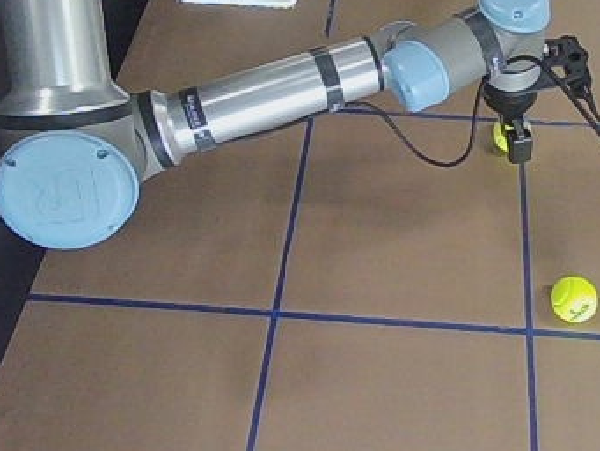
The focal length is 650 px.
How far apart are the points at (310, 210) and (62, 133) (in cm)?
58.9
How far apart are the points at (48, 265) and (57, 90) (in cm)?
60.9
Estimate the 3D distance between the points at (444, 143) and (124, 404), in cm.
66.6
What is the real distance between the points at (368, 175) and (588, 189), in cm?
39.1
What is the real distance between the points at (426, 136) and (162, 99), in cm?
56.8
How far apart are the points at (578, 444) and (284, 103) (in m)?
0.63
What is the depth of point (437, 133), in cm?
122.3
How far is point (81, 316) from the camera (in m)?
1.02
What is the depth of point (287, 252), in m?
1.08
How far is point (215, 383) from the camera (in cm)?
96.4
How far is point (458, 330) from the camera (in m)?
1.01
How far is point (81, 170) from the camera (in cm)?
57.9
